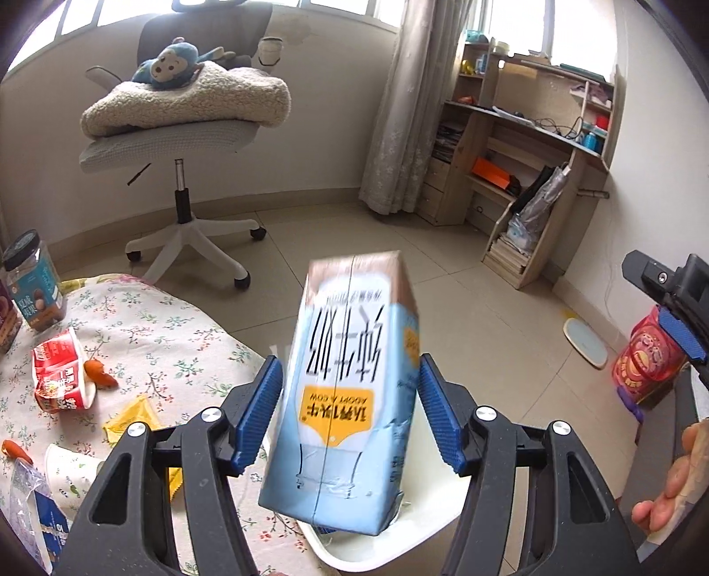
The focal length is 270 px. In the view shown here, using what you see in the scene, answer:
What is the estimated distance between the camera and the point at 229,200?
1171 millimetres

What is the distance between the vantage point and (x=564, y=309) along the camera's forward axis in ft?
3.335

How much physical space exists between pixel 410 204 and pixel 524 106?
3.142 feet

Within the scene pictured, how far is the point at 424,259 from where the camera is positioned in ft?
3.753

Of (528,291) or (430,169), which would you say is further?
(430,169)

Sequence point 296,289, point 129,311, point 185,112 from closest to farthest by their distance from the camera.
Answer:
point 129,311, point 185,112, point 296,289

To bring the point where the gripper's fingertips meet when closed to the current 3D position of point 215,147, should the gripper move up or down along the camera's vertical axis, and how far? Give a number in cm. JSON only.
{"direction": "up", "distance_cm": 35.7}

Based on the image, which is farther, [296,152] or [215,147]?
[296,152]

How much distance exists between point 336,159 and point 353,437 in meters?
1.460

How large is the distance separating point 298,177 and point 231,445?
4.595ft

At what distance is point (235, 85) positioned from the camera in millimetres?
415

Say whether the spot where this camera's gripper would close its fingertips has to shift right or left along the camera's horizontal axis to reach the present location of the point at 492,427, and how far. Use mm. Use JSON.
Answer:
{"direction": "right", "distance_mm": 40}

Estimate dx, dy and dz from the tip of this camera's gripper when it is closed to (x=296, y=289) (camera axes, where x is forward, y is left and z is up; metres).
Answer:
(0.725, 0.165, 0.049)

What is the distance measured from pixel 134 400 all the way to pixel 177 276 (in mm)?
679

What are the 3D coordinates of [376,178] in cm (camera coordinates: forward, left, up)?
(125.0, -13.6, 56.3)

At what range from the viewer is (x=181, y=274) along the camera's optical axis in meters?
0.816

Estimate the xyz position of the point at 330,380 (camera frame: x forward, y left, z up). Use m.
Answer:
(0.089, 0.006, -0.029)

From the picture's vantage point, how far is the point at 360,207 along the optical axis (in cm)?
147.2

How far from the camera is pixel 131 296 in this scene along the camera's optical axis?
0.373 m

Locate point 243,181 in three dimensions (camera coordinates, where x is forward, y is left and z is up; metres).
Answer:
(1.164, 0.505, 0.537)

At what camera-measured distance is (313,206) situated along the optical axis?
55.26 inches

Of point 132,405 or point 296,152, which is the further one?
point 296,152

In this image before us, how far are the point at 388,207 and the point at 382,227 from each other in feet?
0.372

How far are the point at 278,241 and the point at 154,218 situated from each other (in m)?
0.635

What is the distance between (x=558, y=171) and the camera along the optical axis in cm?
74.3

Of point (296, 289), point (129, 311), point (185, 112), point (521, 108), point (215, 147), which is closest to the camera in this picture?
point (129, 311)

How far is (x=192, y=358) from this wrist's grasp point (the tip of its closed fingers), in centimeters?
27.0
